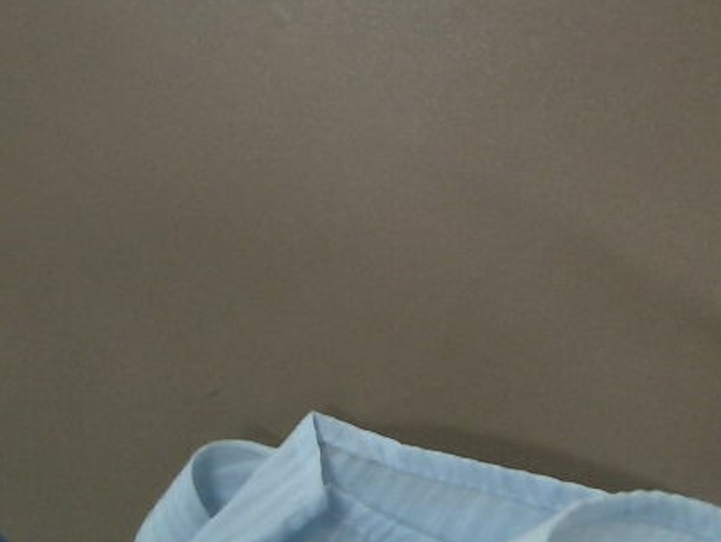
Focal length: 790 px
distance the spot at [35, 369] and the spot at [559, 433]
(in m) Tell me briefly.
roughly 0.150 m
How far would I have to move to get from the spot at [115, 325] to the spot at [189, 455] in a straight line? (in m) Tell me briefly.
Somewhere around 0.043 m.
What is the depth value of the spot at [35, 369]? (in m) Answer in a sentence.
I'd say 0.235 m.
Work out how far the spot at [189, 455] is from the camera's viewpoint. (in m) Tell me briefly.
Somewhere near 0.222 m.
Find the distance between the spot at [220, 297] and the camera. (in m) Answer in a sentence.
I'd estimate 0.223 m.
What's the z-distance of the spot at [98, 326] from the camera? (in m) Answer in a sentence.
It's roughly 0.231 m from the lens.
